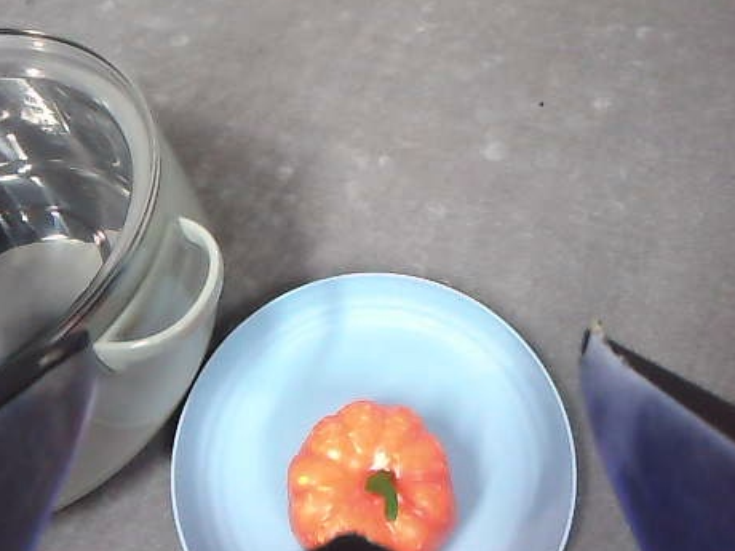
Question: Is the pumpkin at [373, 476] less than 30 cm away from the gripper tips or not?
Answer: Yes.

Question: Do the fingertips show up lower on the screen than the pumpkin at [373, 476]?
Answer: No.

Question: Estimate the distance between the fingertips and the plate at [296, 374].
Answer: 0.286 m.

